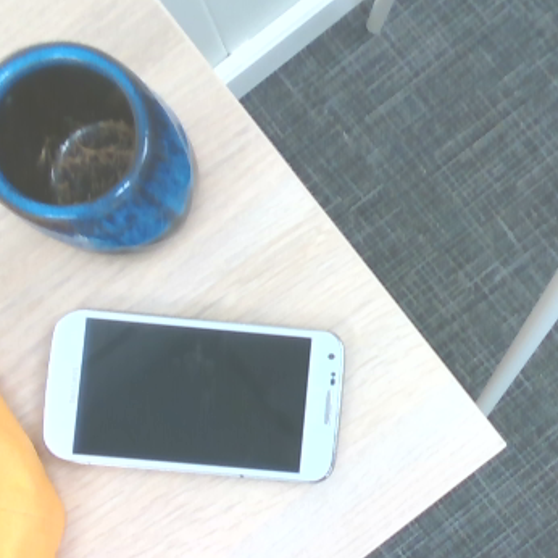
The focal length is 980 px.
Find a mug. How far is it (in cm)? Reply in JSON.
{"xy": [78, 149], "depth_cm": 42.7}
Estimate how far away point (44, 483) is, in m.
0.403
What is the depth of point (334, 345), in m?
0.421
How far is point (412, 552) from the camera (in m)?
1.158
